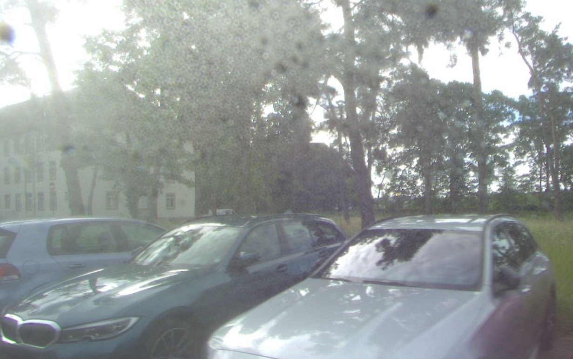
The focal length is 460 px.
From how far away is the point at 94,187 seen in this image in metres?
47.4

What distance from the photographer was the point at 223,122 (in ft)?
31.8

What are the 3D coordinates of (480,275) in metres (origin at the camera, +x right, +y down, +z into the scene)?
(1.39, 0.66, 3.11)

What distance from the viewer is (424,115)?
12328 mm

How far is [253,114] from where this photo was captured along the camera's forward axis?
971 cm

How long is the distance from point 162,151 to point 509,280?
2800cm

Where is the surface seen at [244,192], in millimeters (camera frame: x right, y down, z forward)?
(-2207, 701, 25284)

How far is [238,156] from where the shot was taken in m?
26.2

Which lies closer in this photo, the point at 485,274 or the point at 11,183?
the point at 485,274

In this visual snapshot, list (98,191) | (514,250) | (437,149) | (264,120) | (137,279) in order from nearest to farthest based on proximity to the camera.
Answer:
(514,250)
(137,279)
(264,120)
(437,149)
(98,191)

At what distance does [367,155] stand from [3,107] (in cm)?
1997

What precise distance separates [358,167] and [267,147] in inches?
486

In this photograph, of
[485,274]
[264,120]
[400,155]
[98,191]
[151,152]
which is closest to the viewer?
[485,274]

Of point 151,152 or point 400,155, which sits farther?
point 400,155

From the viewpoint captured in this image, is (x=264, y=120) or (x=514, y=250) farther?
(x=264, y=120)

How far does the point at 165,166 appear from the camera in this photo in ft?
116

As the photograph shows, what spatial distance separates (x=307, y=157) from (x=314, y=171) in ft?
1.59

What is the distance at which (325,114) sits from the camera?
33.6 feet

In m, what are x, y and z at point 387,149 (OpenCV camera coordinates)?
(3.07, -0.87, 13.62)

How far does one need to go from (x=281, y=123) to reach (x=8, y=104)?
13474mm

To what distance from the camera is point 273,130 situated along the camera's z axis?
951 inches

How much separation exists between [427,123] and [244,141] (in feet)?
47.4

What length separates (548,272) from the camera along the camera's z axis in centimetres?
432
